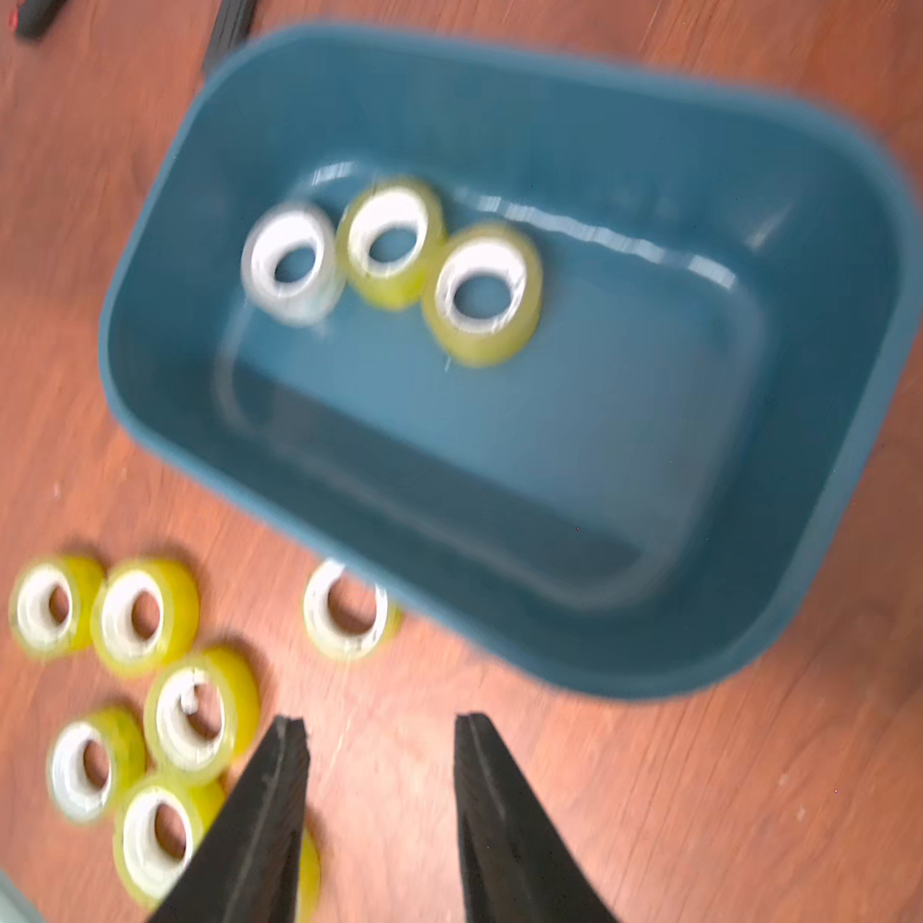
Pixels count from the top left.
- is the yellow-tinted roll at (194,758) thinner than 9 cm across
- yes
